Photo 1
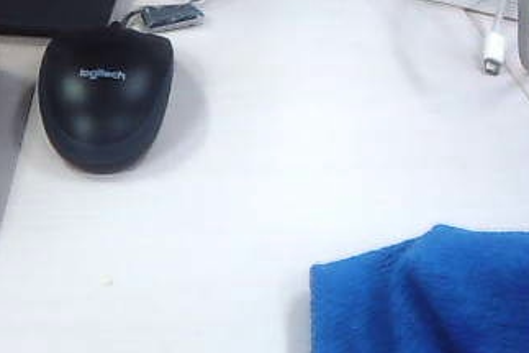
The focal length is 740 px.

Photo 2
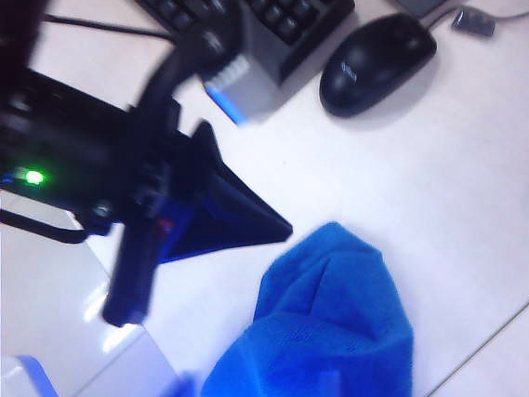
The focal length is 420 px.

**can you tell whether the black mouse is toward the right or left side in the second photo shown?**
Right

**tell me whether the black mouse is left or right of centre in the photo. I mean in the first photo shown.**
Left

